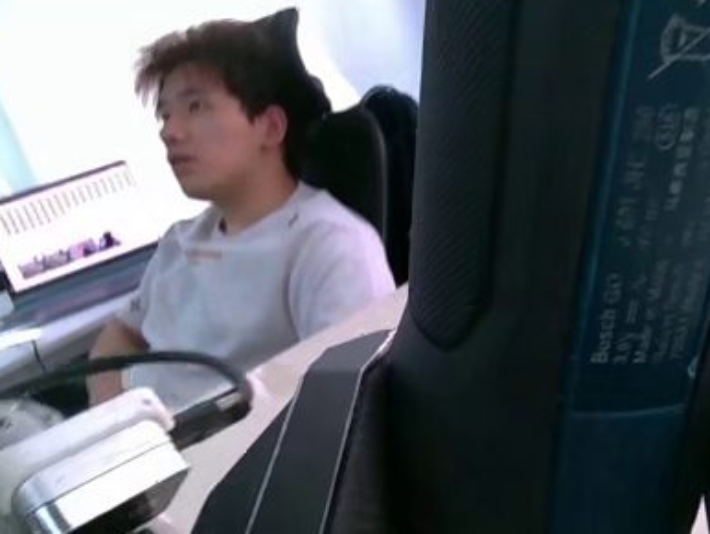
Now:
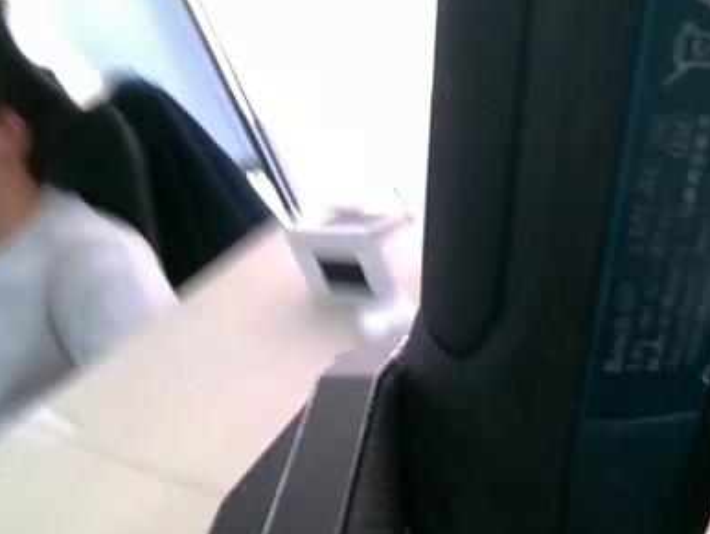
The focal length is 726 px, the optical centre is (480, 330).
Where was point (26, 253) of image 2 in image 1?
[273, 231]
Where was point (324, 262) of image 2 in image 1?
hidden
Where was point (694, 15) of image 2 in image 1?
on the gripper
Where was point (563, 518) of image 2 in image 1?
on the gripper
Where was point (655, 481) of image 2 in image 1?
on the gripper
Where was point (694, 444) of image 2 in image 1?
on the gripper
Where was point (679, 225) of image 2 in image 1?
on the gripper
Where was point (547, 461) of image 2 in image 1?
on the gripper
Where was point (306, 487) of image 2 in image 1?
on the gripper
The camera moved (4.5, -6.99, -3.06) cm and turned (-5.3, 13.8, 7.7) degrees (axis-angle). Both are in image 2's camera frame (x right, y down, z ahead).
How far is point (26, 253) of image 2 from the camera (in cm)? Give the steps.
Same point in image 1: (273, 231)
Lens distortion: small
Without the rotation = (273, 231) rotated by (5.3, -13.8, -7.7) degrees = (42, 192)
Parallax in y = 192 - 253 = -61 px
Pixels from centre = 192 - 330 = -138 px
Depth = (focal length × move down - pixels from centre × move ahead) / parallax = (726 × (-6.99) - (-138) × (-3.06)) / (-61) = (-5074.74 - 422.28) / (-61) = -5497.02 / (-61) = 90.1 cm
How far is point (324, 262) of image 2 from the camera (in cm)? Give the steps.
Same point in image 1: hidden, so can't triangulate
Depth ≈ 73.4 cm
